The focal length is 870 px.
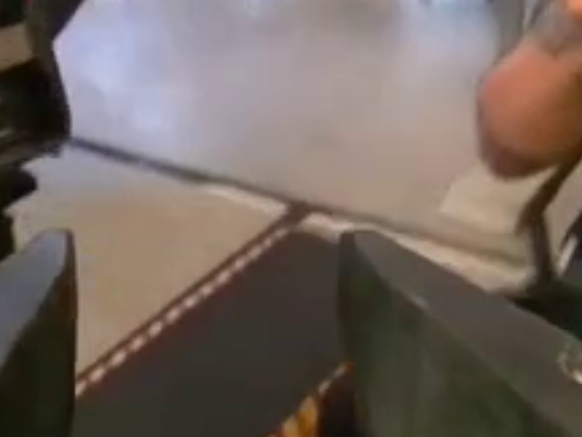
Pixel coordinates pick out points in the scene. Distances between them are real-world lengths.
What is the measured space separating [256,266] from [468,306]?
218.0cm

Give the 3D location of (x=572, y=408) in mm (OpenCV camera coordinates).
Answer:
(20, 13, 69)

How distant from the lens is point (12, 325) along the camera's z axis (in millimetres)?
76

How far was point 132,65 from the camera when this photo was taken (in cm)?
371.6

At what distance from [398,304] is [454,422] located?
0.01 m

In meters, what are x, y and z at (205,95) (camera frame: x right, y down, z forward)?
(-0.343, -0.487, 3.406)

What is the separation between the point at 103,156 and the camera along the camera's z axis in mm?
2970

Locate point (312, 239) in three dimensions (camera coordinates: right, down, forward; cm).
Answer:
(4.5, 5.2, 236.3)

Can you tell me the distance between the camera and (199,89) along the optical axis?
135.12 inches

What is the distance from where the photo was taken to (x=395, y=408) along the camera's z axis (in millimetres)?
93

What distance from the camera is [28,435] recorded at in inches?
3.05

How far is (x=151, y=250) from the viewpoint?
96.44 inches

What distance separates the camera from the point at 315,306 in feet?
6.90

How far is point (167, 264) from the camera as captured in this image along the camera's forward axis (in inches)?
94.16
